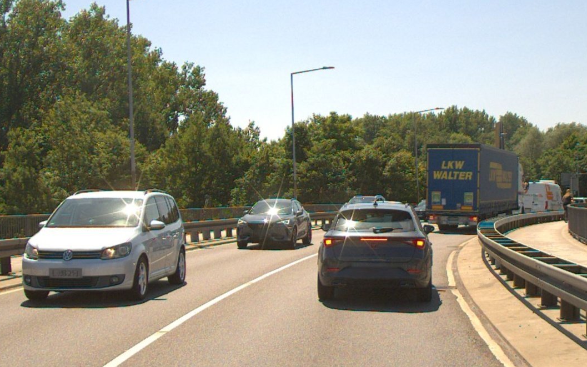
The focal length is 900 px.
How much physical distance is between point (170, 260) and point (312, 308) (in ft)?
12.6

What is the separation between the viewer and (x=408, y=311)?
40.2ft

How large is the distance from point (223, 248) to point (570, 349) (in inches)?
788

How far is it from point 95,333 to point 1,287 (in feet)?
18.2

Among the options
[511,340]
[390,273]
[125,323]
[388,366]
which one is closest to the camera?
[388,366]

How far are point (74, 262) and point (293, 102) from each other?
4058 centimetres

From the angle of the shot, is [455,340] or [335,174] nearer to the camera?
[455,340]

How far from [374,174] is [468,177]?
114 ft

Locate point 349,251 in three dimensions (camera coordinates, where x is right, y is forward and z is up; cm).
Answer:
(77, 1244, -90)

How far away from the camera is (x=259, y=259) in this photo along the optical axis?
22.9 m

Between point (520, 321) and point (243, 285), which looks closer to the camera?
point (520, 321)

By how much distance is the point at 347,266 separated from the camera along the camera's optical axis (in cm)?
1248

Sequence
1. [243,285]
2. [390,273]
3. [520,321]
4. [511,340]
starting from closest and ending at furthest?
[511,340] → [520,321] → [390,273] → [243,285]

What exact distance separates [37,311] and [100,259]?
1.43 metres

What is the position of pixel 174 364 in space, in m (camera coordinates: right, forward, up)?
(-1.09, 8.27, -1.59)

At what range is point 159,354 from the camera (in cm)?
881

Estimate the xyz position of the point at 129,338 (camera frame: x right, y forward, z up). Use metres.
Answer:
(-1.79, 9.81, -1.61)

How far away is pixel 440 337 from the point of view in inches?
388

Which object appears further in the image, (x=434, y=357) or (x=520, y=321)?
(x=520, y=321)

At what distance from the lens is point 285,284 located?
16025 mm

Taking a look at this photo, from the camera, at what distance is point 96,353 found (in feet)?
28.8

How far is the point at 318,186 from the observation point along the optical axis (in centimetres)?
7743

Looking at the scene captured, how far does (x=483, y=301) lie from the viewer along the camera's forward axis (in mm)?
12837
